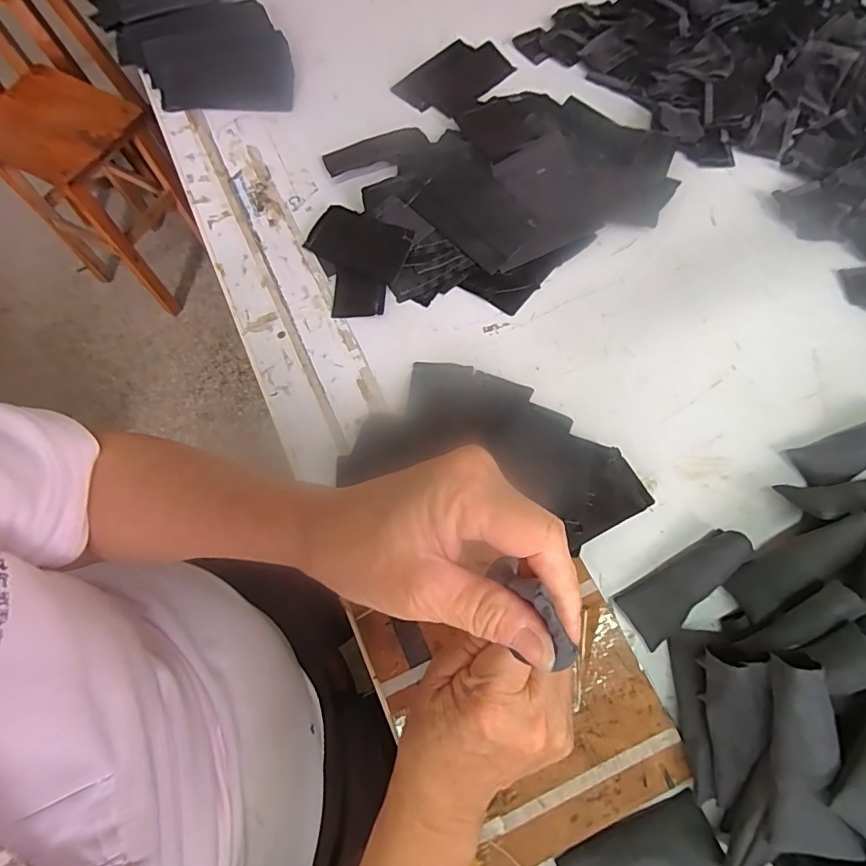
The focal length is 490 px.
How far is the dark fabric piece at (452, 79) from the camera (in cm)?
57.4
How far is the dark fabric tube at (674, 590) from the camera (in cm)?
36.7
